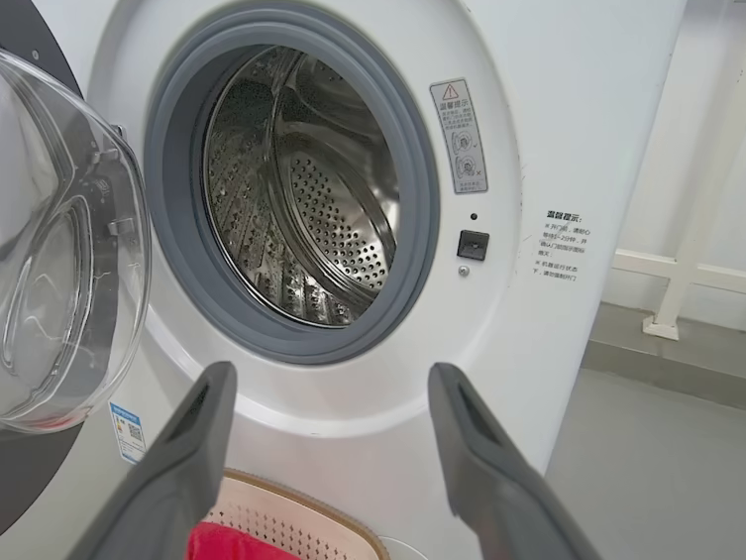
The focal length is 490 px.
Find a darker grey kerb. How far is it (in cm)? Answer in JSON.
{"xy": [262, 24], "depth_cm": 39.3}
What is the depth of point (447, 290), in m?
0.40
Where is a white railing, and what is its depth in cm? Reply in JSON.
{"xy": [680, 267], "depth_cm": 99.8}
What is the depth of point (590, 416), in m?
0.94
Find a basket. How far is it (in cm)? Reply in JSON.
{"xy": [266, 509], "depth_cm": 56.9}
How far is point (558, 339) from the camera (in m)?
0.35
